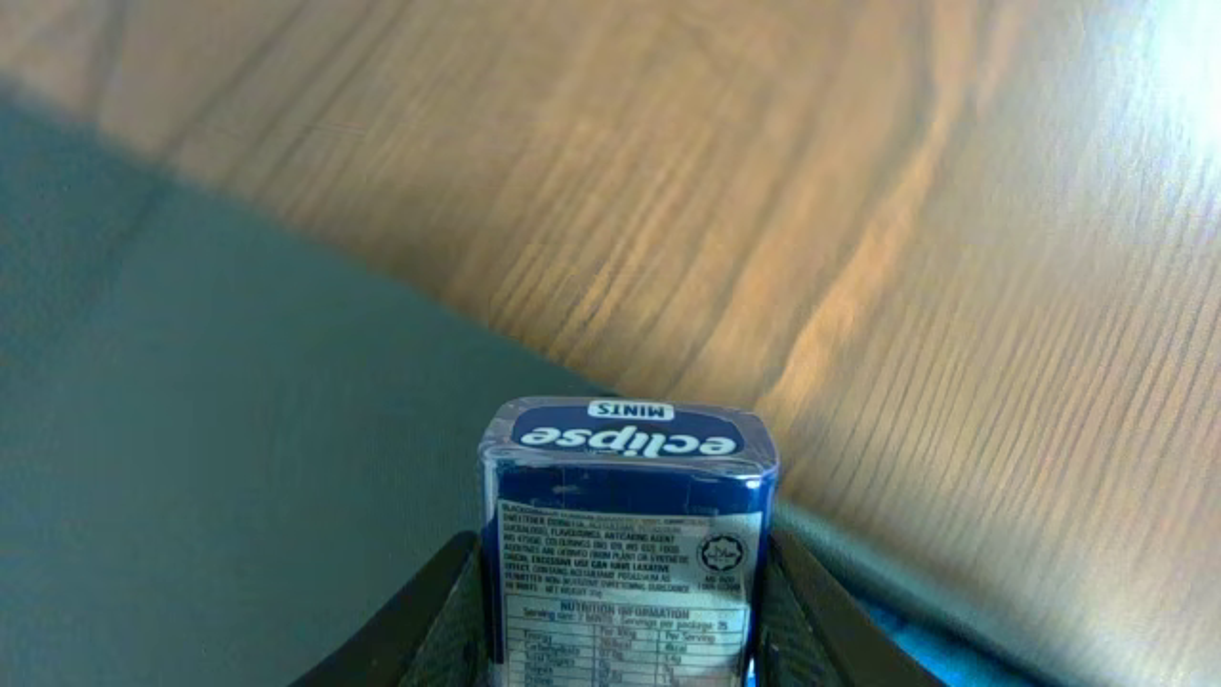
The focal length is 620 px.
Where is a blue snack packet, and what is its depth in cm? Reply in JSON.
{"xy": [630, 483], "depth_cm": 7.8}
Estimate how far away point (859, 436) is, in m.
0.199
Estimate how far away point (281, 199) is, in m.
0.204
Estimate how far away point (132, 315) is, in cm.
19.3
